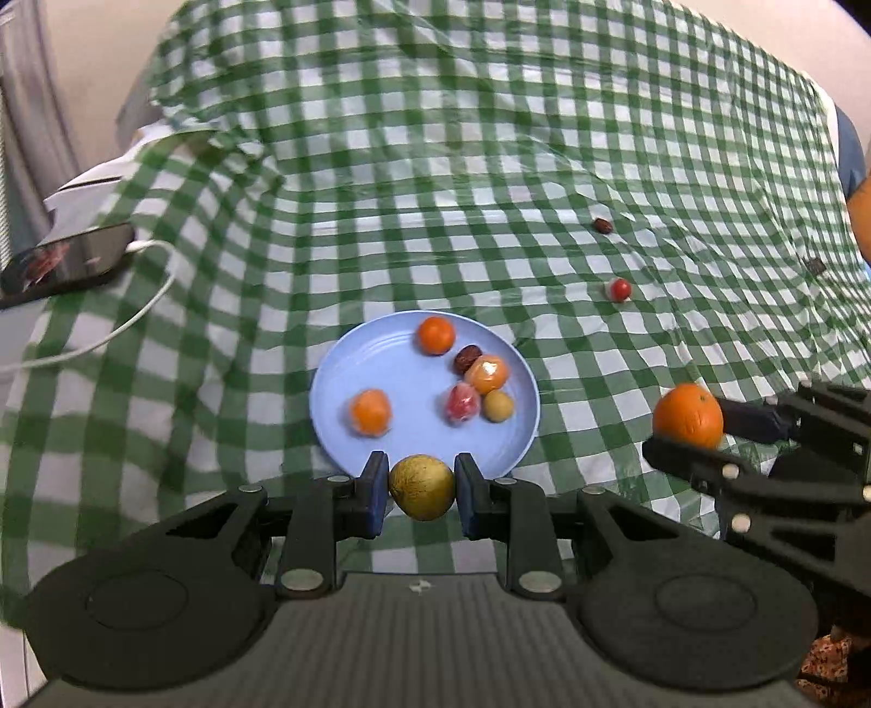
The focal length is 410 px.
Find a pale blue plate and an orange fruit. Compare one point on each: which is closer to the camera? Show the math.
Pale blue plate: at (379, 355), depth ≈ 39.1 cm
Orange fruit: at (687, 414), depth ≈ 15.0 cm
Compare the depths: 15.0 < 39.1
Closer to the camera: orange fruit
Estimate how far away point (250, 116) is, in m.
0.499
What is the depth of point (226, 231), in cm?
42.3
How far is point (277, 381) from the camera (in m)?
0.368
